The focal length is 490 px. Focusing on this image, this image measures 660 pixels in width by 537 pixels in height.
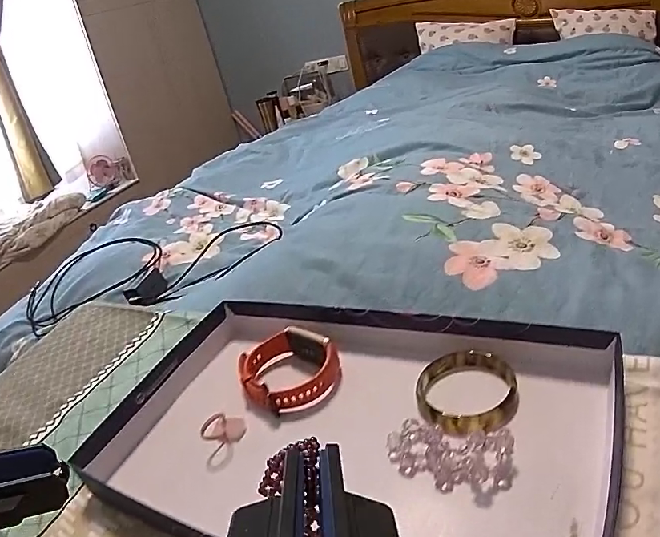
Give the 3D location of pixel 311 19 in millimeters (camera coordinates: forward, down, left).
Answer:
(2403, -1343, 85)

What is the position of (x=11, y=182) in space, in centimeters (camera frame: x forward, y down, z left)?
(218.9, -51.9, 165.9)

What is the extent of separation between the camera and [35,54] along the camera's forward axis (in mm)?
2121

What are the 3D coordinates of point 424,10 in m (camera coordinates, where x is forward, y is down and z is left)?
(2.004, -1.192, -0.432)

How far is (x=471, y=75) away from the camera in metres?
1.622

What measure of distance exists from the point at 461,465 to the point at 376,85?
1.768 m

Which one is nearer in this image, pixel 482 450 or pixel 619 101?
pixel 482 450

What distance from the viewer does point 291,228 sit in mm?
716

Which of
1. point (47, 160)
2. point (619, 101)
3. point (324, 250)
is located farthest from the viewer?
point (47, 160)

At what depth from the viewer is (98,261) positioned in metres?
0.910

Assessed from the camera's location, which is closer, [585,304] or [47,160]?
[585,304]

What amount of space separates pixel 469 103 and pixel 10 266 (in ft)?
6.298

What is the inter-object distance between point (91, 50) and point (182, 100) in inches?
25.31

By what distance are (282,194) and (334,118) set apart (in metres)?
0.586

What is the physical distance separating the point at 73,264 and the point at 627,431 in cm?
104.5

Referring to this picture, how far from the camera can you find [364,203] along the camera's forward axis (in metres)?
0.695

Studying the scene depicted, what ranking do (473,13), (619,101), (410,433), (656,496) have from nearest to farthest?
(656,496), (410,433), (619,101), (473,13)

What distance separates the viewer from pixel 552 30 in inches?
67.17

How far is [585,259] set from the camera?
0.508 m

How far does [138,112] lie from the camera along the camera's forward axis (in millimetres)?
2398

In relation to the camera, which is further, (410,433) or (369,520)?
(410,433)

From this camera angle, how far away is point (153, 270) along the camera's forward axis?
2.625 feet

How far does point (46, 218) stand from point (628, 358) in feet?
7.706
